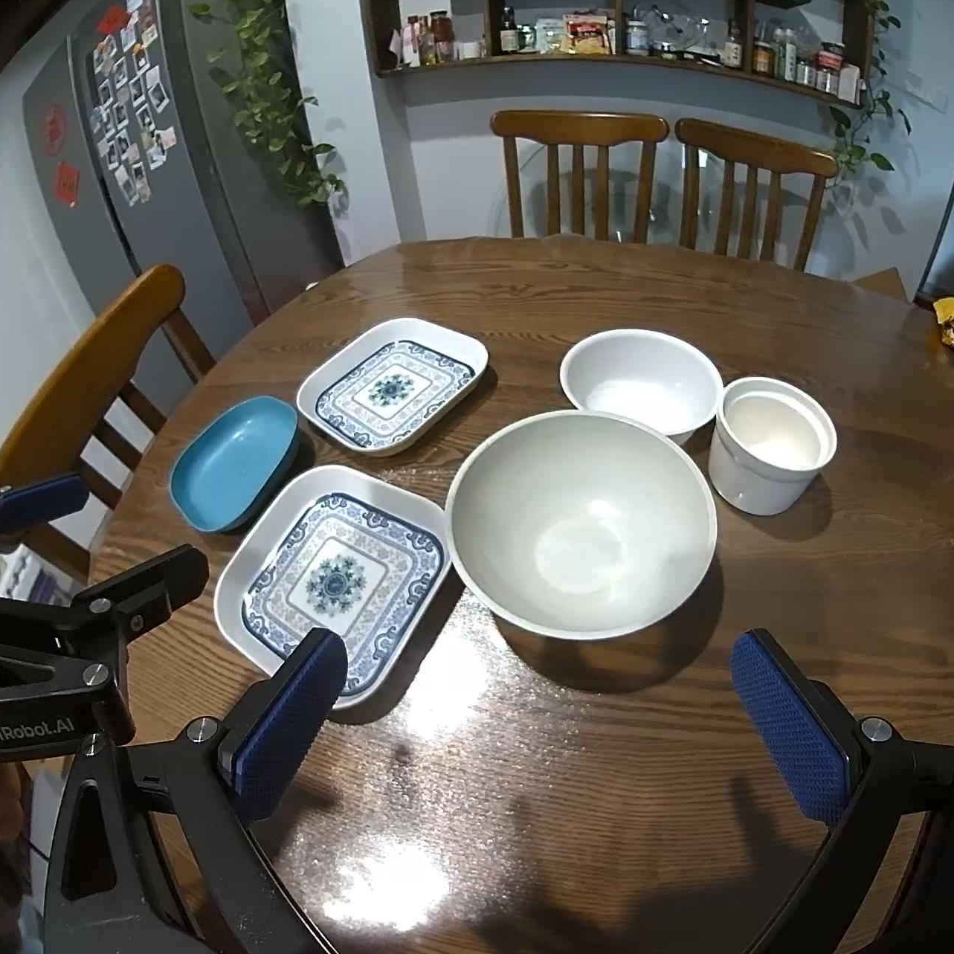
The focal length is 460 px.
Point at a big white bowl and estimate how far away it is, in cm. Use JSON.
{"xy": [579, 521], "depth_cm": 28.3}
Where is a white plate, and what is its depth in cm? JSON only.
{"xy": [348, 552], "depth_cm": 28.3}
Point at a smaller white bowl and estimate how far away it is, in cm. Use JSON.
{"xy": [649, 377], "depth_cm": 34.6}
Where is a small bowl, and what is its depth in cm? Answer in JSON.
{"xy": [224, 477], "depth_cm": 32.8}
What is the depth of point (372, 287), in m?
0.51
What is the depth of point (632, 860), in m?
0.17
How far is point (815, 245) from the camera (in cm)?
108.9
